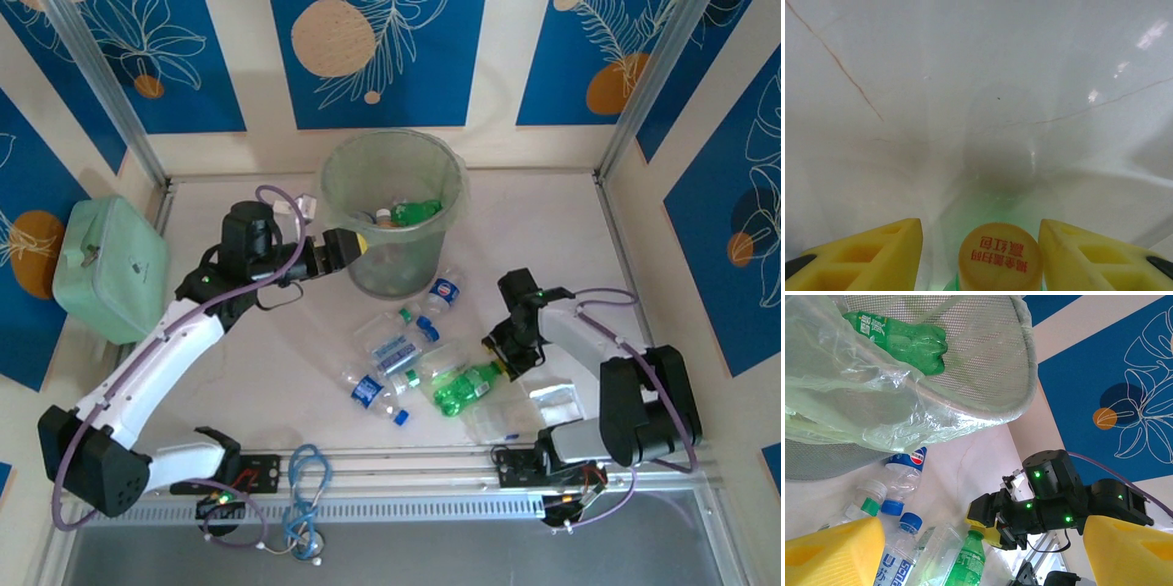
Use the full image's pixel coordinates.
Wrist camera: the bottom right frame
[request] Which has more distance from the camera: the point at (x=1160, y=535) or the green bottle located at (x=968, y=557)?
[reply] green bottle located at (x=968, y=557)
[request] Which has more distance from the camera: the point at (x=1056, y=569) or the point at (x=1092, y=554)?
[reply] point at (x=1056, y=569)
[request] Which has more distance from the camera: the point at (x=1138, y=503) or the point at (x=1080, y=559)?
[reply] point at (x=1080, y=559)
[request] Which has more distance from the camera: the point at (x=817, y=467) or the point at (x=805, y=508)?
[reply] point at (x=805, y=508)
